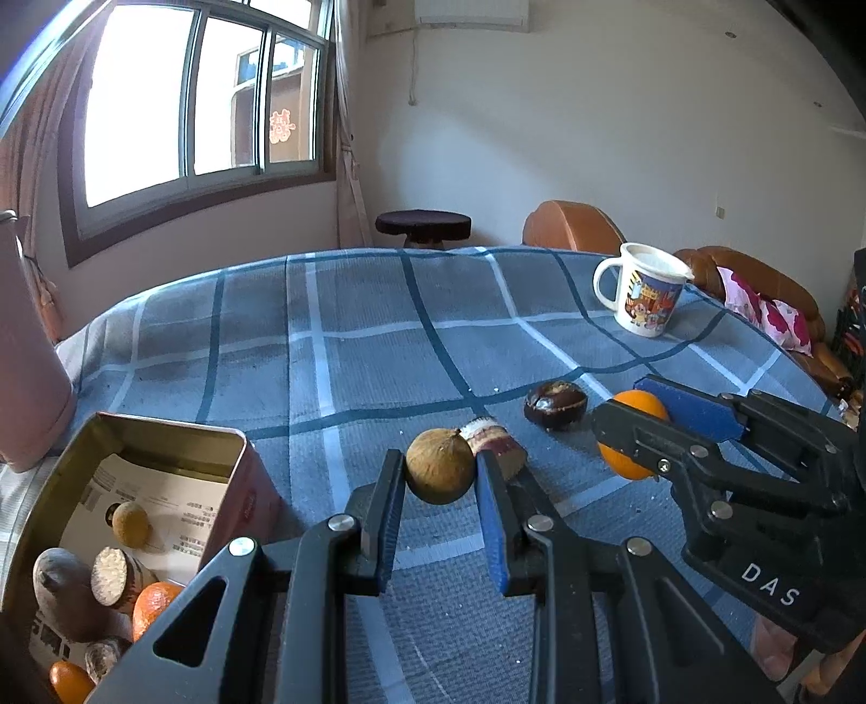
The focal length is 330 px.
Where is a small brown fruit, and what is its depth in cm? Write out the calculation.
Position in the image: (440, 460)
Opposite edges: (440, 428), (441, 504)
Size in the image = sqrt((441 - 440)^2 + (504 - 428)^2) = 76 px
Real size ≈ 2.7 cm
Depth = focal length * real size / size in the image = 330 * 2.7 / 76 = 11.7 cm
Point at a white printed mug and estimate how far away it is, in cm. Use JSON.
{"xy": [650, 282], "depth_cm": 31.3}
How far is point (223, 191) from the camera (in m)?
1.06
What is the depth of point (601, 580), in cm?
6.0
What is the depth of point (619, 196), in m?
1.96
